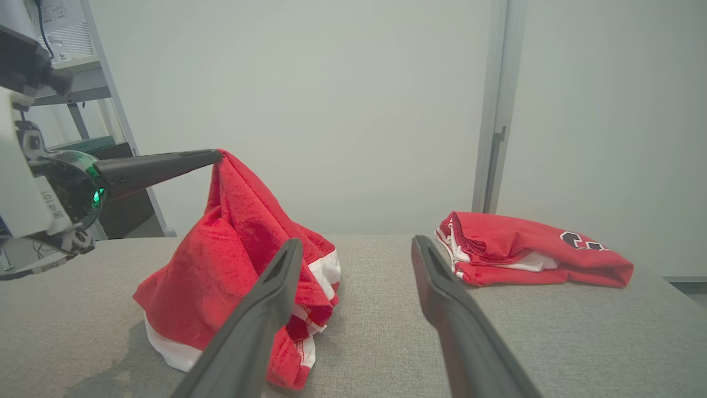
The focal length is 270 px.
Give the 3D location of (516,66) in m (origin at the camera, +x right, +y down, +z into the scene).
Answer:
(0.355, -0.340, 0.583)

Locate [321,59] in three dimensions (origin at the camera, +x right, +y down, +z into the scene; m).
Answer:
(-0.075, -0.379, 0.634)

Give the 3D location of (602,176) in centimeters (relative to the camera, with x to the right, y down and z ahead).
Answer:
(61.0, -11.0, 64.9)

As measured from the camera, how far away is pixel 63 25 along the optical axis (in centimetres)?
83.4

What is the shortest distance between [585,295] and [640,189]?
0.590 metres

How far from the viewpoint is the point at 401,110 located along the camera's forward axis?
65.7cm

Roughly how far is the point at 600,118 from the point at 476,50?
0.323 meters

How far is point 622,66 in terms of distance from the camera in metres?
0.550

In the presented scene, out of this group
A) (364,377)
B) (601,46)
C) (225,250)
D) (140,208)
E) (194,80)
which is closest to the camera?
(225,250)

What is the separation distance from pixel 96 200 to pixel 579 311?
42.3 centimetres

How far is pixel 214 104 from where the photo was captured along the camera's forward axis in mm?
711

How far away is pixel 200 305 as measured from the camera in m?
0.207

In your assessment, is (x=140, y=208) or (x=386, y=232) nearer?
(x=386, y=232)

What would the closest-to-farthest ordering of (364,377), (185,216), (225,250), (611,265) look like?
(225,250), (364,377), (611,265), (185,216)

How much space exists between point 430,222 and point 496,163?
22.3cm

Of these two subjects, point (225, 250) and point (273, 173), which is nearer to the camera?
point (225, 250)

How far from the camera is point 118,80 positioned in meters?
0.719

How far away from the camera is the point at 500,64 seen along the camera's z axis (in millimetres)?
589

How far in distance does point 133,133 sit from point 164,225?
11.79 inches

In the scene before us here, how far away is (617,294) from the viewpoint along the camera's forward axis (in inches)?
11.81

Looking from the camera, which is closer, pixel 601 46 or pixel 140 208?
pixel 601 46

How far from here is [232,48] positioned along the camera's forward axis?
2.130 ft

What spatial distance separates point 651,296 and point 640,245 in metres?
0.599
